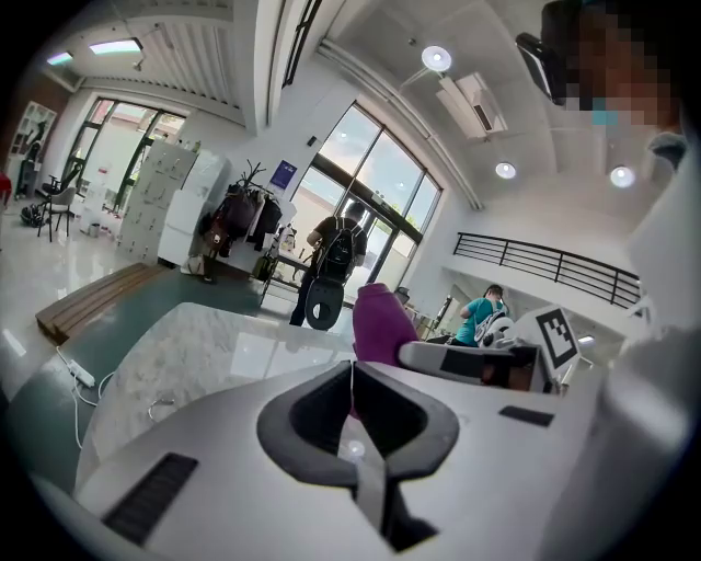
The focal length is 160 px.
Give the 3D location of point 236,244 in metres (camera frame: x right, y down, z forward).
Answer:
(-1.906, -0.597, 2.451)

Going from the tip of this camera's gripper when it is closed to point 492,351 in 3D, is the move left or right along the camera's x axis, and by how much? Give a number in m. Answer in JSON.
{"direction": "right", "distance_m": 0.121}

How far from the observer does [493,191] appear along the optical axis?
412.9cm

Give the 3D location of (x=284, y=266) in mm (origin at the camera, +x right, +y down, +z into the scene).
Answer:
(-1036, -214, 2544)

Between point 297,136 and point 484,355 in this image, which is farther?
point 297,136

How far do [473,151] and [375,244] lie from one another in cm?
428.2

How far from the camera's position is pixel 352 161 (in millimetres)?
3208

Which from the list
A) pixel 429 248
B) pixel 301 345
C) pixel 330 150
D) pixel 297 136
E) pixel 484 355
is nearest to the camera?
pixel 484 355

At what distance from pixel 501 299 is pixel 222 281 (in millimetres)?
3837

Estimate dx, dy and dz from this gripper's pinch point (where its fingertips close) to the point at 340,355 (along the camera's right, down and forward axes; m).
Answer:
(-0.039, 0.209, 0.435)

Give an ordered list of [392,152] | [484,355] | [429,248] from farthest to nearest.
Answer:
[429,248], [392,152], [484,355]

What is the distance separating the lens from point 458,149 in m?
3.675

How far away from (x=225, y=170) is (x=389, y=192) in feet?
11.455

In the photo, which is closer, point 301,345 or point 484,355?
point 484,355

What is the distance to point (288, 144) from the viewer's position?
7.744 feet

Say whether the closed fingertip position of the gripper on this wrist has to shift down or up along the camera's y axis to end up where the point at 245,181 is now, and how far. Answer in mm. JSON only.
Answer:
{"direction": "up", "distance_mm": 1384}

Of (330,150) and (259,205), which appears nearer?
(259,205)

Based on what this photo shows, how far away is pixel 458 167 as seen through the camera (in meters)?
3.513

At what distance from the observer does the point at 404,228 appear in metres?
4.202

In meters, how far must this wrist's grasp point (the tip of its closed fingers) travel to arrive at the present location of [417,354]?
0.062

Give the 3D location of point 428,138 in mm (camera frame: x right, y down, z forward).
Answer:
(1952, -3468, 3074)

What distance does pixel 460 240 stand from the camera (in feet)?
15.768

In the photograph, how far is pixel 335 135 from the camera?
2.862 meters

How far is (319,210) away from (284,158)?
4.036ft

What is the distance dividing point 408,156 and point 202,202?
4723 mm

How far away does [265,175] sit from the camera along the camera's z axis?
93.36 inches

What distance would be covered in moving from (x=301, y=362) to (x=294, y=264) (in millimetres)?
2014
